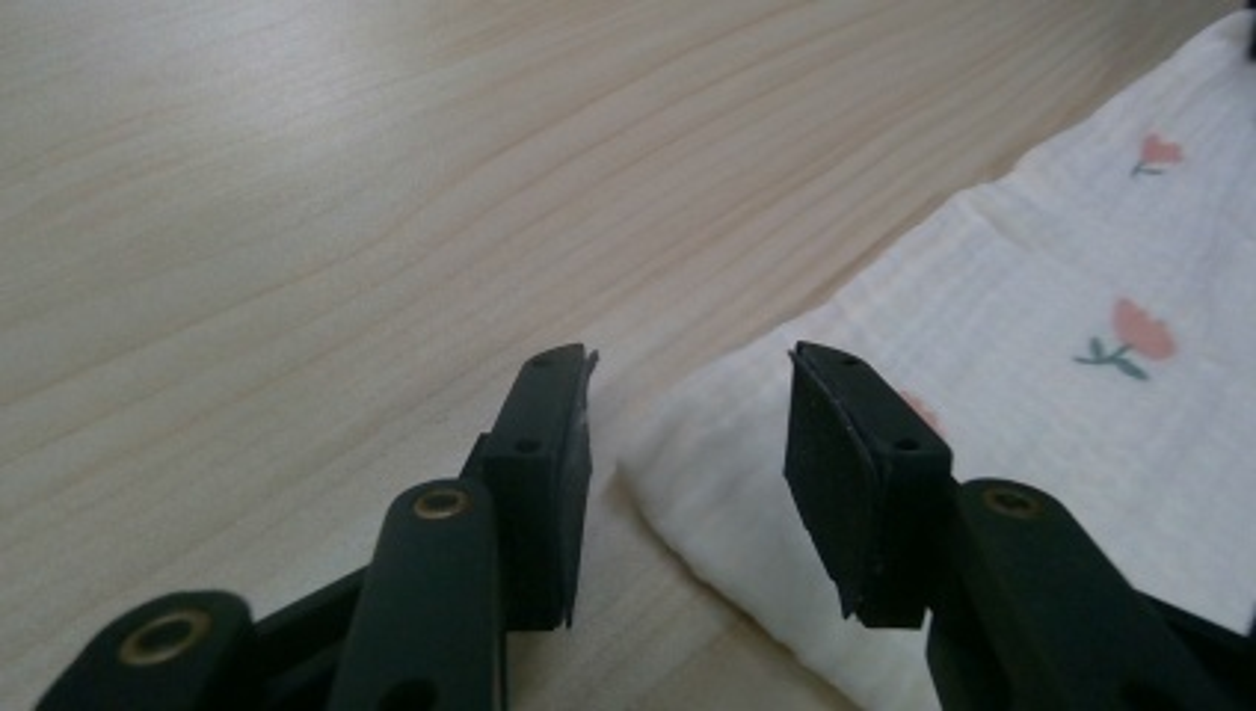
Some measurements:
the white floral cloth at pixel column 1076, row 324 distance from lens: 163 millimeters
